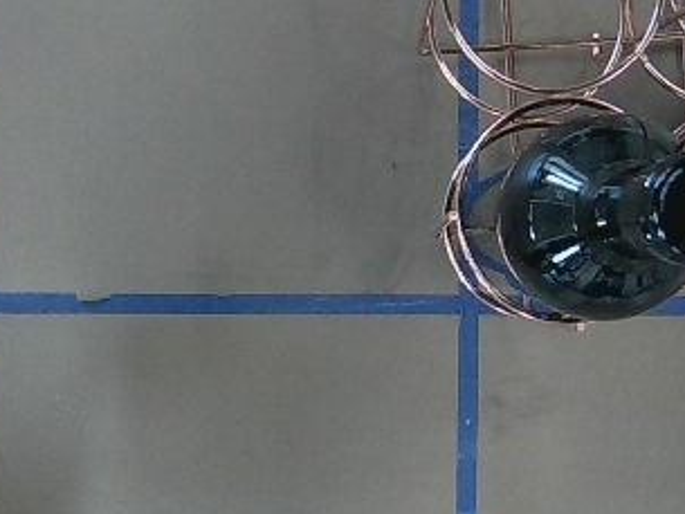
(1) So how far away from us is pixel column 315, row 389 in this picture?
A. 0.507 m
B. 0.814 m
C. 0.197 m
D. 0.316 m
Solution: A
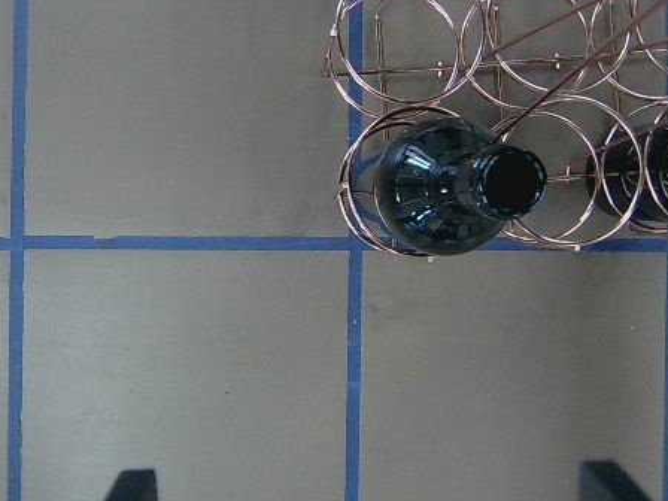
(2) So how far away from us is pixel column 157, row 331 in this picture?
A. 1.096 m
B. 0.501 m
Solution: B
